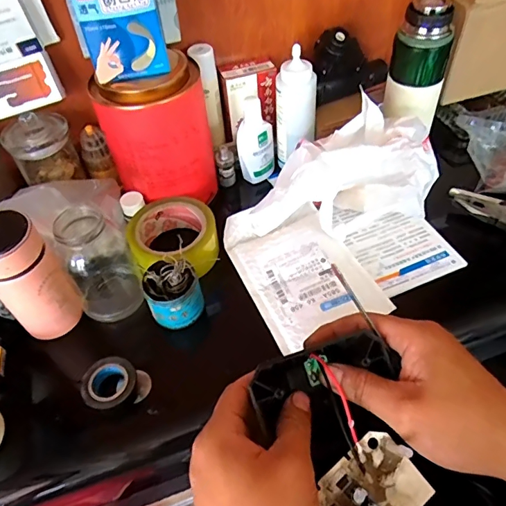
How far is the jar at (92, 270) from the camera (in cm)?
46.7
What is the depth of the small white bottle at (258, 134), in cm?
60.6
